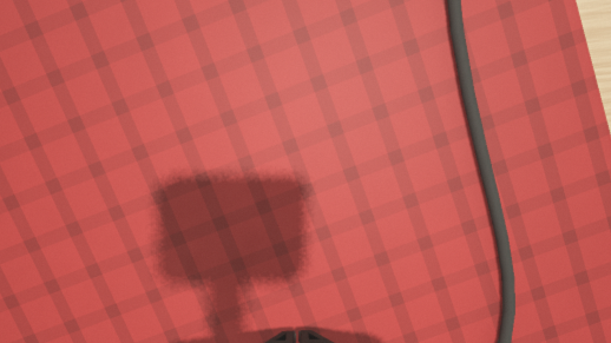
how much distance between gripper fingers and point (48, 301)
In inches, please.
4.1 inches
